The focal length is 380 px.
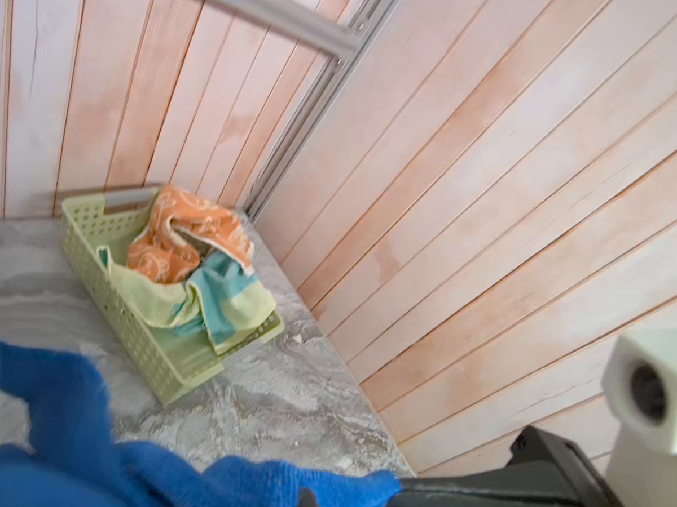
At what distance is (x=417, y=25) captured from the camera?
0.673m

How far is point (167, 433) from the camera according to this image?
448 millimetres

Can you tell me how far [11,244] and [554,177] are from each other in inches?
30.26

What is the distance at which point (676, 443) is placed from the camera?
128 mm

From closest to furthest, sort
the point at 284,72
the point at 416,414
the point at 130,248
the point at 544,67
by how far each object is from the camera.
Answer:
the point at 130,248, the point at 544,67, the point at 284,72, the point at 416,414

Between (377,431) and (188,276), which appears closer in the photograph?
(188,276)

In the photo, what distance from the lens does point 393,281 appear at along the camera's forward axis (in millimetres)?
750

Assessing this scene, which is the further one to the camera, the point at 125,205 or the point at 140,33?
the point at 125,205

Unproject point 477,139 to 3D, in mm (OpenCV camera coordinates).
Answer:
(212, -163, 650)

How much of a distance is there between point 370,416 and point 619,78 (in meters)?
0.594

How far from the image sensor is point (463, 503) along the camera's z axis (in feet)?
0.514

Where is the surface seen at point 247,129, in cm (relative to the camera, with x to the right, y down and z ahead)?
(-17.6, -21.5, 72.5)

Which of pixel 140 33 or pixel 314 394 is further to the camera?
pixel 314 394

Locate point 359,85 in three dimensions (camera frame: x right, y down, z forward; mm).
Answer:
(31, -281, 733)

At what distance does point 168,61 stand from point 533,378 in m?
0.715

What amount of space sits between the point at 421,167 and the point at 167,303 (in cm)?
47.1

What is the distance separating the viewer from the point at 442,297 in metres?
0.706

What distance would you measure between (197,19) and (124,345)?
419mm

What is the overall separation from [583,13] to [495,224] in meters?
0.269

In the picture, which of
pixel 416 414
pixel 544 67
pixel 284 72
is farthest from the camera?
pixel 416 414

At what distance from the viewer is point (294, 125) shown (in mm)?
793

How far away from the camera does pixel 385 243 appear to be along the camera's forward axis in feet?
2.459

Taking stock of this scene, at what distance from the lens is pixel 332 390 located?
684 mm
